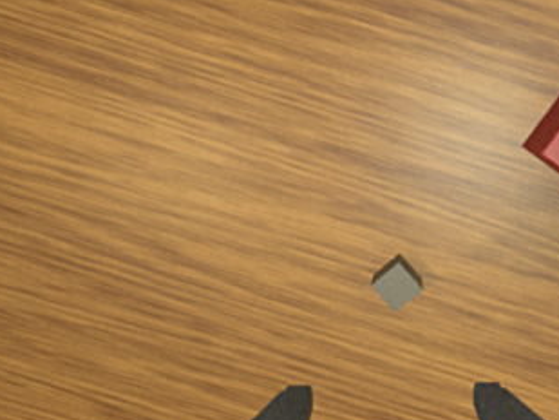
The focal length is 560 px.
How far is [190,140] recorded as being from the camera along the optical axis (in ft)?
0.977

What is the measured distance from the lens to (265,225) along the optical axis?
297 millimetres

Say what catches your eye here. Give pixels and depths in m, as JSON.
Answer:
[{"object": "block", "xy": [397, 283], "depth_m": 0.268}]

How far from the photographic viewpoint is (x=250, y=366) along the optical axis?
0.315m

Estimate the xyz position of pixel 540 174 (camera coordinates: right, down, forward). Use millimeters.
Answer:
(128, -18, 260)

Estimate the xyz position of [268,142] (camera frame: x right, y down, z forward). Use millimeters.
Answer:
(-4, -34, 289)

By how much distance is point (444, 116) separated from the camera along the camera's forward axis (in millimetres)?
266

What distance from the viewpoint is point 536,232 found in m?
0.265

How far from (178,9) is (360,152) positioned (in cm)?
10.9

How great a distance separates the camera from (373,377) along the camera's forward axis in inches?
11.80

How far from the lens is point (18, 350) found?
344mm

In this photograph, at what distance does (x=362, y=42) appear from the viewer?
0.884 ft
